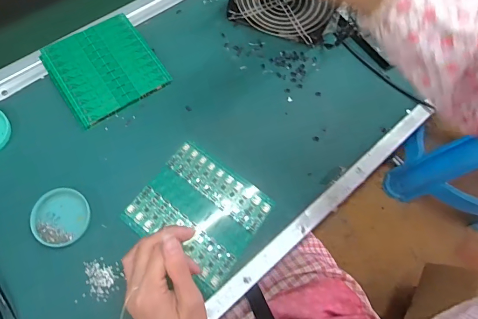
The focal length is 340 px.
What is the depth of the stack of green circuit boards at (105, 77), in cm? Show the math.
Opposite edges: (59, 92), (148, 44)
Actual size ≈ 14.4 cm
Size in the image = sqrt((148 - 59)^2 + (92 - 44)^2) = 101 px
Depth = focal length * actual size / size in the image = 340 * 14.4 / 101 = 48.5 cm
